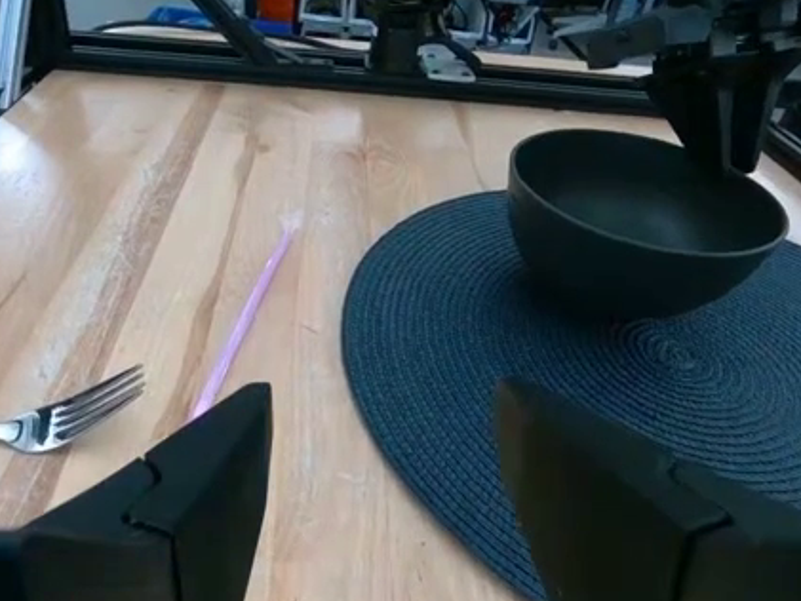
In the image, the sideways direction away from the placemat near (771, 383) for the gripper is left.
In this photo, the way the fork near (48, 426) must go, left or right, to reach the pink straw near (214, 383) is right.
